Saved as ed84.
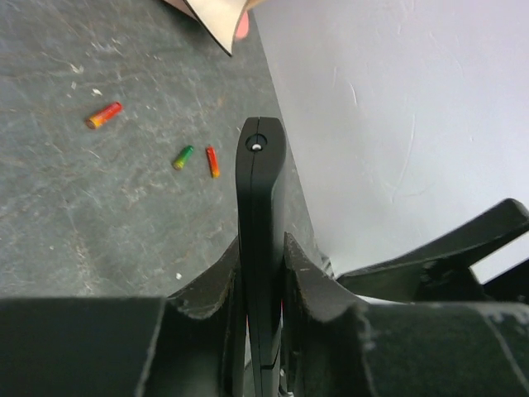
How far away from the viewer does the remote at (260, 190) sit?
From the viewpoint of this photo, the remote at (260, 190) is 8.4 centimetres away.
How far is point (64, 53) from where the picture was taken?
In this image, the depth of point (64, 53) is roughly 28.8 centimetres.
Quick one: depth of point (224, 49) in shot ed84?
Along the camera's viewing axis, point (224, 49) in shot ed84 is 45.8 centimetres out.
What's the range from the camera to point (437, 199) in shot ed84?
The distance between the lens and point (437, 199) in shot ed84 is 70.6 centimetres.
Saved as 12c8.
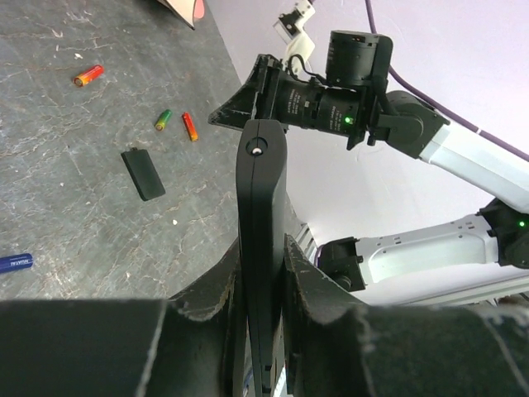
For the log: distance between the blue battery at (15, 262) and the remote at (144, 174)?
A string stretched from the blue battery at (15, 262) to the remote at (144, 174) would measure 16.6 centimetres.
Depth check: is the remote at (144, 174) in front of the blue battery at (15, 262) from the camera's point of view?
No
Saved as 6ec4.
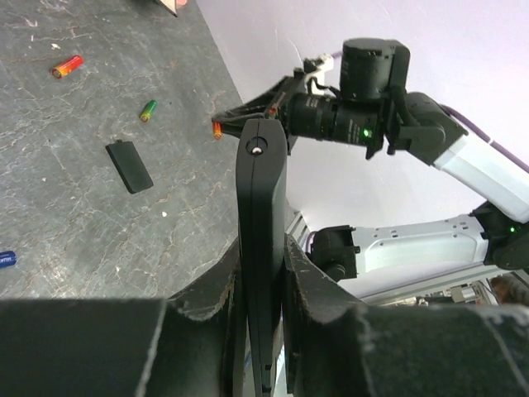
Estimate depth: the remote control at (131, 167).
Seen from the camera, the remote control at (131, 167) lies at a depth of 35.1 centimetres.
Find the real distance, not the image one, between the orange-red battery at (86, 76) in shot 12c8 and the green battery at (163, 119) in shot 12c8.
The actual distance between the orange-red battery at (86, 76) in shot 12c8 and the green battery at (163, 119) in shot 12c8 is close to 11.0 centimetres.
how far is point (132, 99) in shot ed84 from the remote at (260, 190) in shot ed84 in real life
The vector from the remote at (260, 190) in shot ed84 to point (132, 99) in shot ed84 has a length of 32.2 centimetres.
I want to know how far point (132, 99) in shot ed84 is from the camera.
Point (132, 99) in shot ed84 lies at roughly 35.0 centimetres from the camera.
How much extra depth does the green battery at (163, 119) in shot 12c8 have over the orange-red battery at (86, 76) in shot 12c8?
The green battery at (163, 119) in shot 12c8 is more remote from the camera than the orange-red battery at (86, 76) in shot 12c8 by 9.8 centimetres.
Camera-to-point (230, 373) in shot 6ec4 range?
The distance from the camera to point (230, 373) in shot 6ec4 comes out to 6.9 centimetres.
